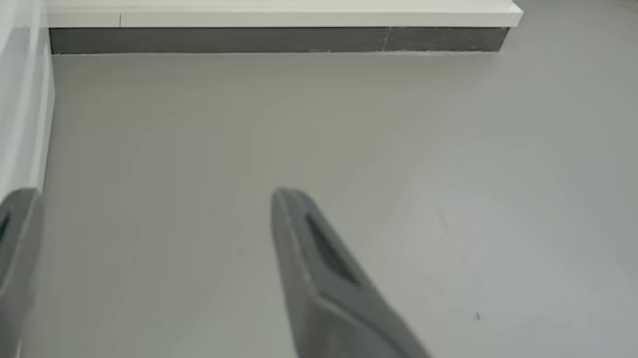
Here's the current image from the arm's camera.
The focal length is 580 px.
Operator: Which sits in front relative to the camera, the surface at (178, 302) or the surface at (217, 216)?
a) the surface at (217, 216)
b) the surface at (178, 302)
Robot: b) the surface at (178, 302)
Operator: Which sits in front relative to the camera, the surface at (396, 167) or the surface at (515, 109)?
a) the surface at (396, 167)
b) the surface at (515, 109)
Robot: a) the surface at (396, 167)
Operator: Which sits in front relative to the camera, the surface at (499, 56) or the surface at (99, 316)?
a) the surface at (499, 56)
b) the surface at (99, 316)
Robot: b) the surface at (99, 316)
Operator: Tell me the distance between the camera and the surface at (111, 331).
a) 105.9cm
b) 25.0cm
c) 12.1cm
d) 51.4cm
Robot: d) 51.4cm
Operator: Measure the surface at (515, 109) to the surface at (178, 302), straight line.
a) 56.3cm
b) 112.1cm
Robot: a) 56.3cm
